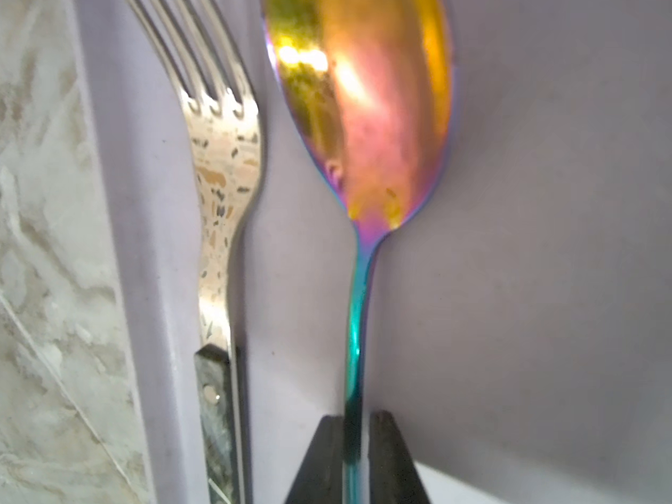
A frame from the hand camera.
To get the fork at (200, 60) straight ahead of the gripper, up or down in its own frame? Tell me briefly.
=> You'd move up.
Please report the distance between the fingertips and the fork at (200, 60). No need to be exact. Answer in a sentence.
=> Measured from the fingertips, the fork at (200, 60) is 10 centimeters away.
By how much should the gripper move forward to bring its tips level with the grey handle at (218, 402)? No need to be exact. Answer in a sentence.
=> The approach depth from the fingertips to the grey handle at (218, 402) is about 1 centimeter.
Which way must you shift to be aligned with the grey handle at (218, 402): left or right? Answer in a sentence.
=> To reach the grey handle at (218, 402), the hand has to go left.
